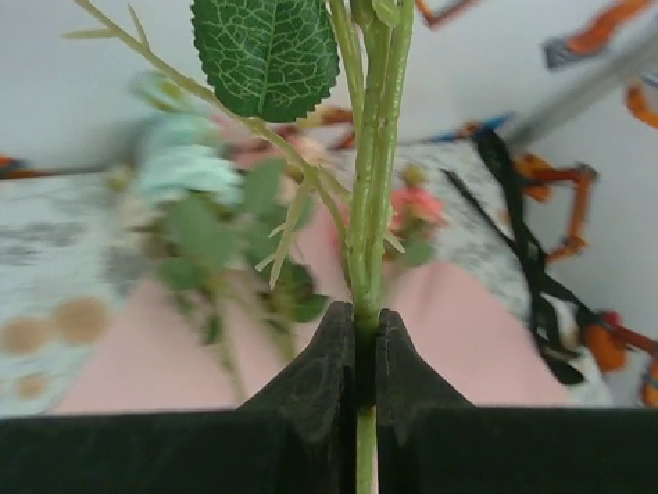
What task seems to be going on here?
The gripper seems to be picking up or arranging artificial flowers by their stems.
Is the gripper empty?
No, it has a green stem between its fingers.
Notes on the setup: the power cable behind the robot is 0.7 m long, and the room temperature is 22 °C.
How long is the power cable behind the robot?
0.7 m
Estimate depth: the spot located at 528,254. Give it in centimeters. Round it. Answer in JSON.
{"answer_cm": 75}
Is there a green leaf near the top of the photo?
Yes, there is.
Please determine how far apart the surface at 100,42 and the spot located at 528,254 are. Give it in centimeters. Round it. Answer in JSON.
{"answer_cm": 60}
